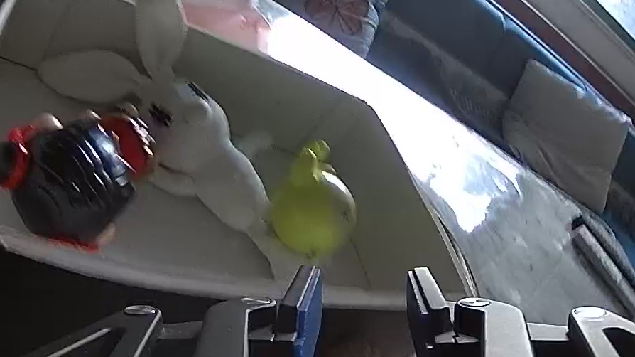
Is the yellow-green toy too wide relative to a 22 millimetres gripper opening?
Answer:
yes
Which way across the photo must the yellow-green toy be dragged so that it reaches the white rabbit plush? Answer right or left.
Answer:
left
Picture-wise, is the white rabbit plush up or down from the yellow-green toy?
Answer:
up
